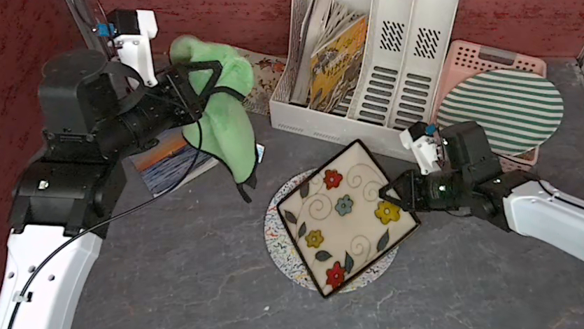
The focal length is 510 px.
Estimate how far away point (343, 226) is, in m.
0.90
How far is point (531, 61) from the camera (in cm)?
112.9
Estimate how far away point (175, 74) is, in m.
0.56
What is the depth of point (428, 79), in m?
1.18
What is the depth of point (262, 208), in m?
0.98
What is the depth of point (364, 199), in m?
0.90
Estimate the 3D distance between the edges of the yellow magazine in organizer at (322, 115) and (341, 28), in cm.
21.3
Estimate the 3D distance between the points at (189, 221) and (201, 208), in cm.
3.2
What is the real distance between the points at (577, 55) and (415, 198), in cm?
73.5
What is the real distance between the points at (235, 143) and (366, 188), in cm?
31.4
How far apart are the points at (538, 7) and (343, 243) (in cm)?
70.2
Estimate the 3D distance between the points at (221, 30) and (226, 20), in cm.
3.5
